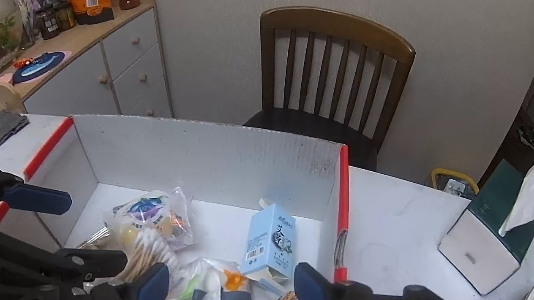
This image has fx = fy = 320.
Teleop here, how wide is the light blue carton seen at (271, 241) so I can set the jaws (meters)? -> 0.044
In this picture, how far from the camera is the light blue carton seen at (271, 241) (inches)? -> 10.4
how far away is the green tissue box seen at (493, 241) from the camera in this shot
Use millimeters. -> 224
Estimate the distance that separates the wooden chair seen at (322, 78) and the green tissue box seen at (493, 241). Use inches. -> 31.7
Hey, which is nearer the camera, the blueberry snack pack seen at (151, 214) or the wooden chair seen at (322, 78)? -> blueberry snack pack
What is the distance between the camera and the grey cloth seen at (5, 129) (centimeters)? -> 46.0
